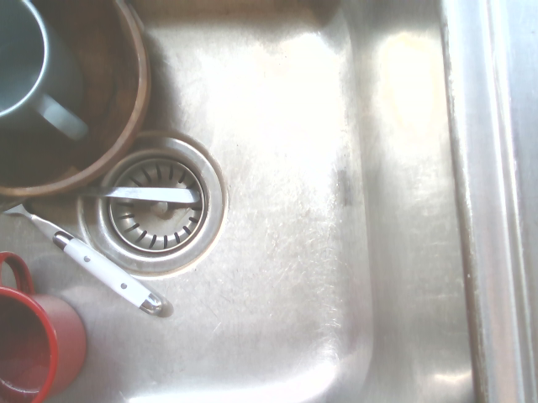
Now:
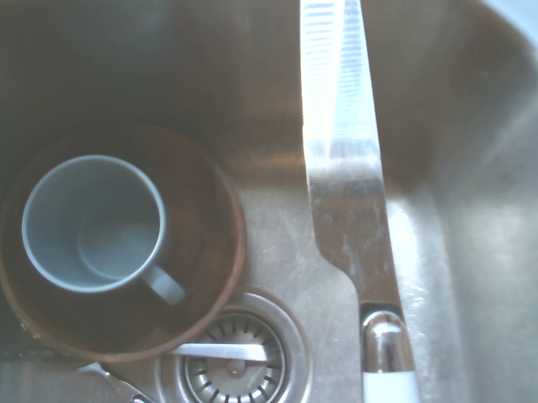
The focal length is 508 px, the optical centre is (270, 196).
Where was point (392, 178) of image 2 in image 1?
[310, 12]
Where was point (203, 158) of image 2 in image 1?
out of view
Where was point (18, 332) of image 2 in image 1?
out of view
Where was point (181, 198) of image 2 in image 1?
[89, 40]
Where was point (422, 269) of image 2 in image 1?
[336, 102]
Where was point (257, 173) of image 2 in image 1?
[169, 13]
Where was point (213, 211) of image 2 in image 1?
[121, 50]
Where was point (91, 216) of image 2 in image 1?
out of view
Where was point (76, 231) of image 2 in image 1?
out of view
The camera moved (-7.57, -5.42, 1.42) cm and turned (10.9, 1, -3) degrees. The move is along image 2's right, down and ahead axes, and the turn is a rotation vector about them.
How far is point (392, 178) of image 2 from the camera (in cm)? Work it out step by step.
Same point in image 1: (310, 12)
Lens distortion: small
Corrected for the turn = (310, 12) rotated by (-10.9, -1, 3) degrees = (306, 118)
Shift in x = 306 - 392 = -86 px
Pixels from centre = 306 - 270 = 36 px
Depth = (focal length * move right - pixels from centre * move ahead) / shift = (508 * (-7.57) - 36 * 1.42) / (-86) = (-3845.56 - 51.12) / (-86) = -3896.68 / (-86) = 45.3 cm
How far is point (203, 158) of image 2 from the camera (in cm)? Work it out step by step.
Same point in image 1: out of view, so can't triangulate
Estimated depth ~ 39.5 cm
